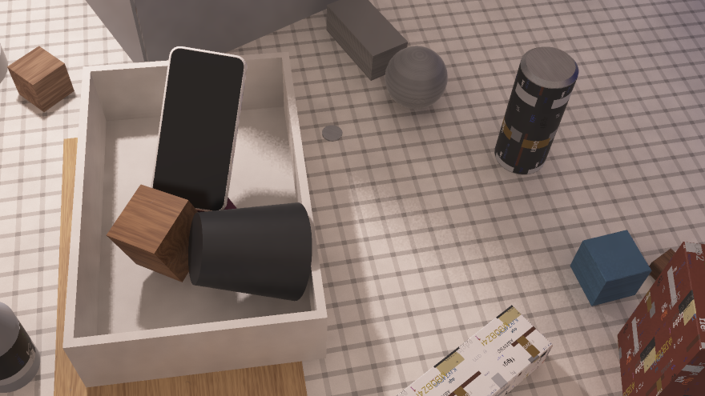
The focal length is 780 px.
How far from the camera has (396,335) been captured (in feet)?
2.255

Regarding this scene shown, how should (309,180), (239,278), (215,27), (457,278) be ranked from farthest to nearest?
(215,27), (309,180), (457,278), (239,278)

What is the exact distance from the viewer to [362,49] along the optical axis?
2.807ft

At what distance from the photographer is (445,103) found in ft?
2.807

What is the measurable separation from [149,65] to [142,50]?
6.1 centimetres

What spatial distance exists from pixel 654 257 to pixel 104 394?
516mm

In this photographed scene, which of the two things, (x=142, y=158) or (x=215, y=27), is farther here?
(x=215, y=27)

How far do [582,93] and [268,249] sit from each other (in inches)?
17.32

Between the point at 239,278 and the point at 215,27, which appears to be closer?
the point at 239,278

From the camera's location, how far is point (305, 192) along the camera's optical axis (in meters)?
0.680

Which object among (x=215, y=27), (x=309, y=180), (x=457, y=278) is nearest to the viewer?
(x=457, y=278)

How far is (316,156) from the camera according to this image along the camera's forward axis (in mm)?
804

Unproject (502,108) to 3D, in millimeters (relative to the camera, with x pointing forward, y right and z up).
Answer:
(855, 165, 98)

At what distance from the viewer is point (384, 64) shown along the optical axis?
86.3cm

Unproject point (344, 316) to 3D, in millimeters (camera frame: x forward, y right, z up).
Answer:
(696, -7, -106)

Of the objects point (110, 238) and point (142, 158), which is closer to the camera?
point (110, 238)

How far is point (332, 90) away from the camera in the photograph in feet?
2.823

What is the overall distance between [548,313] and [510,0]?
0.434 meters

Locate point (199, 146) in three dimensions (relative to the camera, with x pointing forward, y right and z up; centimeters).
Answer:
(69.6, -13.6, 4.6)

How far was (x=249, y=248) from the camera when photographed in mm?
620

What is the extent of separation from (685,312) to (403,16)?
0.518 m

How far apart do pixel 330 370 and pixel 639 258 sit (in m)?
0.290

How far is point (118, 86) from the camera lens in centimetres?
77.7
